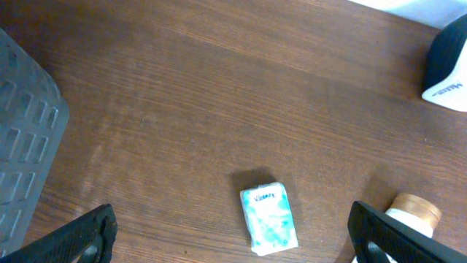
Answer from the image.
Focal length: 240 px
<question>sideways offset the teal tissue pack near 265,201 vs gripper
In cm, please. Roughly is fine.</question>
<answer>4 centimeters to the right</answer>
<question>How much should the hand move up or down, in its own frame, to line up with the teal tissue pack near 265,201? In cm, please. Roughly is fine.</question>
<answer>12 centimeters down</answer>
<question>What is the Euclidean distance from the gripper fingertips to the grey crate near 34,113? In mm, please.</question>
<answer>roughly 227 millimeters</answer>
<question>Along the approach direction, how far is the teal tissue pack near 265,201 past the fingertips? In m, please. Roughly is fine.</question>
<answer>roughly 0.15 meters</answer>
